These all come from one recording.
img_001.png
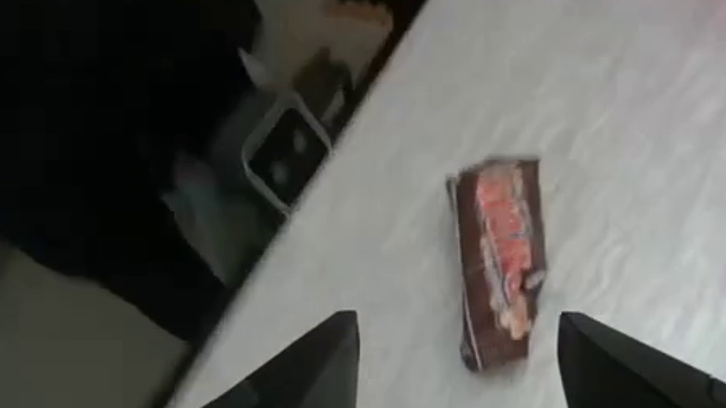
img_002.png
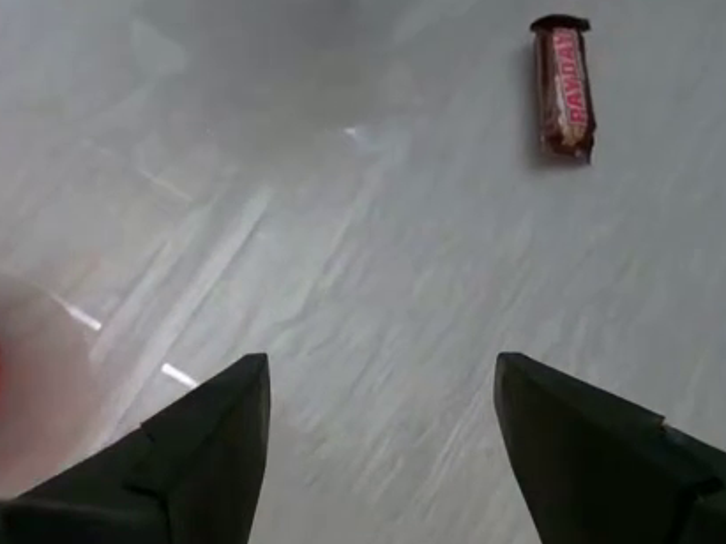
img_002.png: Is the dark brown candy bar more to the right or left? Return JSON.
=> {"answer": "right"}
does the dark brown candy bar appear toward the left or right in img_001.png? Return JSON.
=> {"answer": "right"}
